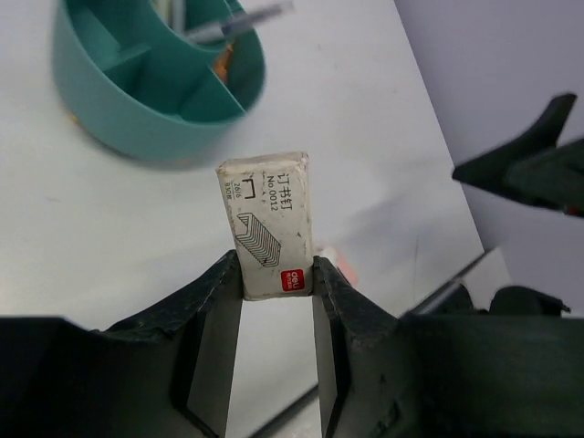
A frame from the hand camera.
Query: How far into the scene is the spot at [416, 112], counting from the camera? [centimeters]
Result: 64.9
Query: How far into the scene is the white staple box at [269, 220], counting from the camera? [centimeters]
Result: 13.1
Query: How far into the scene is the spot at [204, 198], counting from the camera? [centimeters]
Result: 33.9
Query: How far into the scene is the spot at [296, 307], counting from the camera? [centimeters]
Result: 8.9
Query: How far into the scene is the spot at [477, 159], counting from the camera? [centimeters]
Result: 30.9
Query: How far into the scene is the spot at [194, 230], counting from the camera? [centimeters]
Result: 32.5
